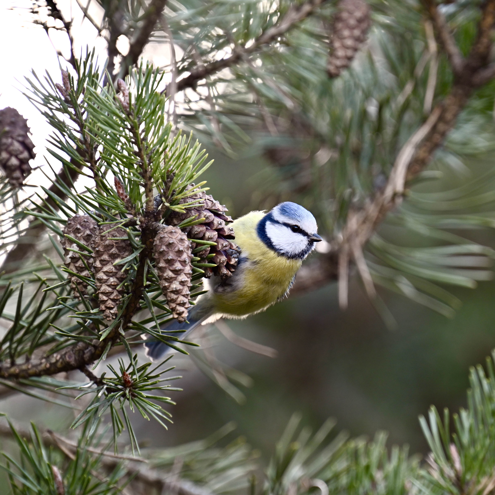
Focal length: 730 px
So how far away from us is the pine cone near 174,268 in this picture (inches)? approximately 14.2 in
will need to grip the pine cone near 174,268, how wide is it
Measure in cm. approximately 1.7 cm
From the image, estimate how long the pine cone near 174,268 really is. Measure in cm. approximately 4.8 cm
